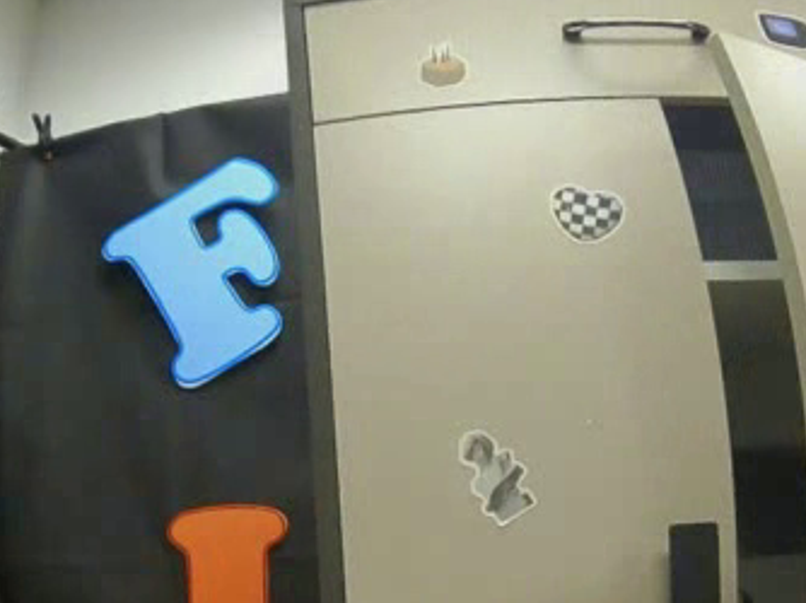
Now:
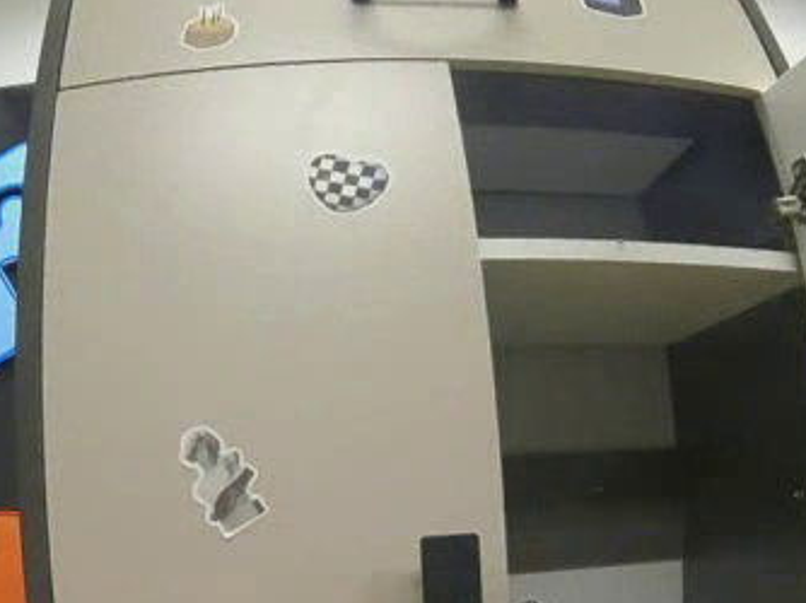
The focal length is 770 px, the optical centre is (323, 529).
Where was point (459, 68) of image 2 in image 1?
[669, 104]
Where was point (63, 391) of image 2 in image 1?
[351, 401]
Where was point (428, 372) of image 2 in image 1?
[670, 383]
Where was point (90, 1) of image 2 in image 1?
[324, 38]
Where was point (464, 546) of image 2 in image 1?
[705, 533]
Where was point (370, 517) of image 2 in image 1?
[621, 508]
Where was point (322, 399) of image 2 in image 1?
[581, 407]
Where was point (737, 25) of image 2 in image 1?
out of view
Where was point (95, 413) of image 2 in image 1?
[380, 419]
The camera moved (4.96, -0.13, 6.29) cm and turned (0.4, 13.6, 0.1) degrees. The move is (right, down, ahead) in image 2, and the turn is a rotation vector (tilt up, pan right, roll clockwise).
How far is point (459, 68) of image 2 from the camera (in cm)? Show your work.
In image 1: (669, 104)
Lens distortion: too large to triangulate
Estimated depth ~ 43.4 cm
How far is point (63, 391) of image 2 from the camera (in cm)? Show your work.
In image 1: (351, 401)
Lens distortion: too large to triangulate
Estimated depth ~ 41.4 cm
